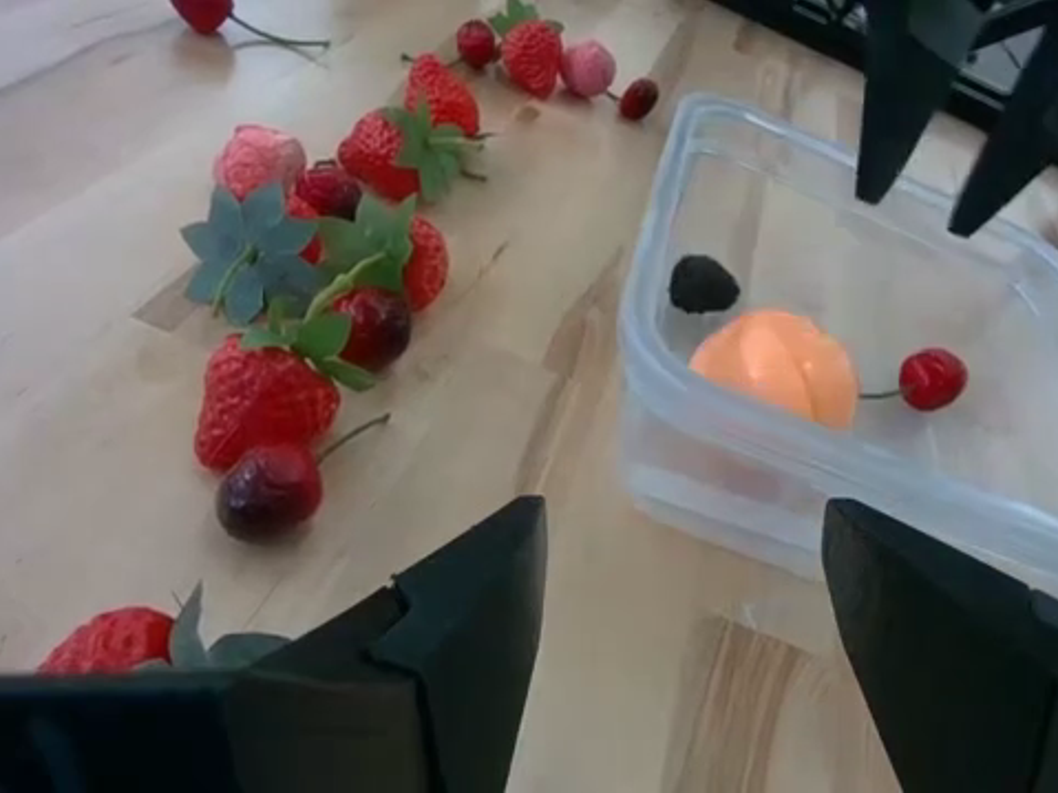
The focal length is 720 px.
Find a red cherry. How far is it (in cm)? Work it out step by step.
Position in the image: (933, 369)
Edges: (900, 378), (966, 378)
Size in the image = 966 - 900 = 66 px
Actual size ≈ 2.6 cm
Distance = focal length × actual size / size in the image = 720 × 2.6 / 66 = 28.4 cm
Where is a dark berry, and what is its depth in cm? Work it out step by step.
Position in the image: (701, 281)
Edges: (704, 257), (704, 312)
Size in the image = 312 - 257 = 55 px
Actual size ≈ 2.2 cm
Distance = focal length × actual size / size in the image = 720 × 2.2 / 55 = 28.8 cm
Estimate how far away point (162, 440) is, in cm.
17.6
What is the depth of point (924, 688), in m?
0.078
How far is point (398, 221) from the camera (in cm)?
21.6
